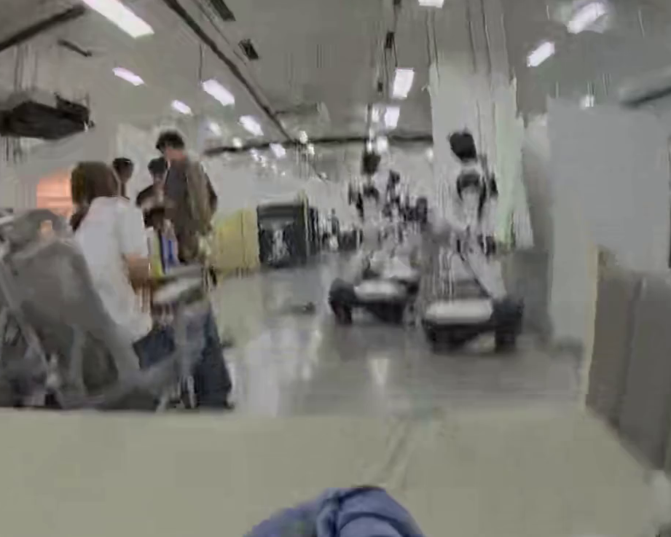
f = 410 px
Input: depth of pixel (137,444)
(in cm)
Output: 79 cm
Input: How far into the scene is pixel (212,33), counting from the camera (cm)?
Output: 525 cm
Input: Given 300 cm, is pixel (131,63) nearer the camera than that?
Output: no
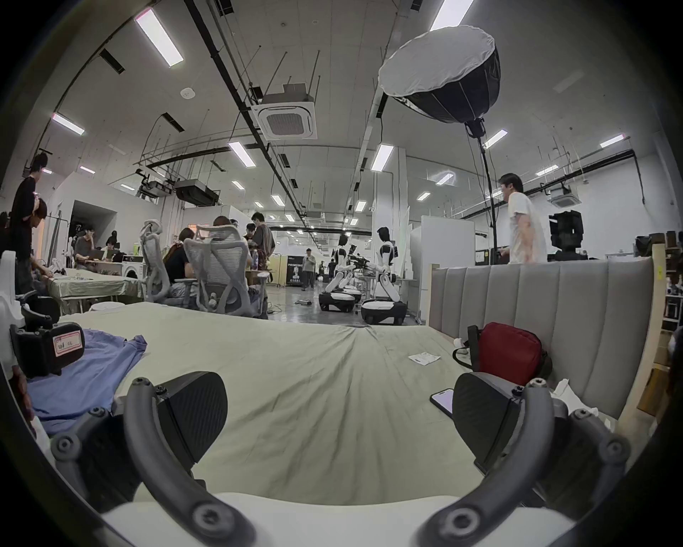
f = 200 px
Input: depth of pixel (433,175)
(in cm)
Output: 611 cm
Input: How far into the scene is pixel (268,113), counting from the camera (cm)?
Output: 245 cm
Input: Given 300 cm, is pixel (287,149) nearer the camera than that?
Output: no
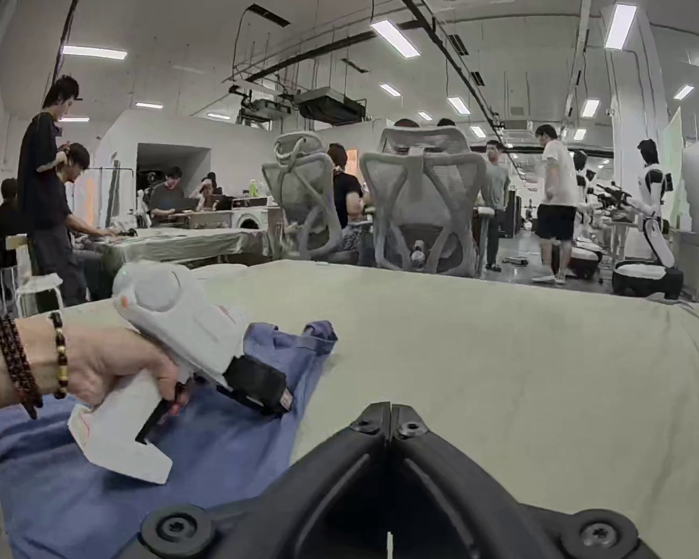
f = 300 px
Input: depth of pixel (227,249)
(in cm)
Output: 206 cm
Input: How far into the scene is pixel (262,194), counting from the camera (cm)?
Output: 286 cm
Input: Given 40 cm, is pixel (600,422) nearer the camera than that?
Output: yes
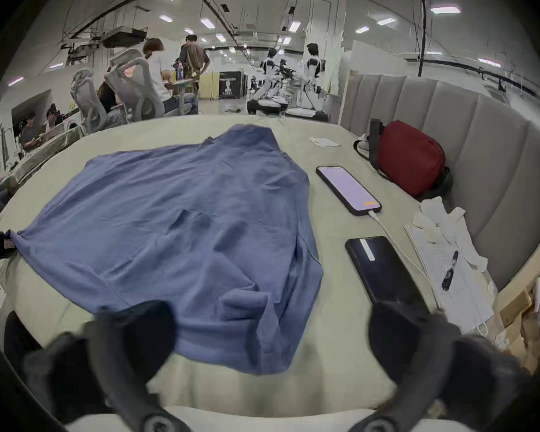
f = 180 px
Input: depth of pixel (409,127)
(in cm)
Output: 35 cm
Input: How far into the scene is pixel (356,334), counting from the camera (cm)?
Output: 13 cm
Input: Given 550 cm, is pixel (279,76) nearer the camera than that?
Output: yes
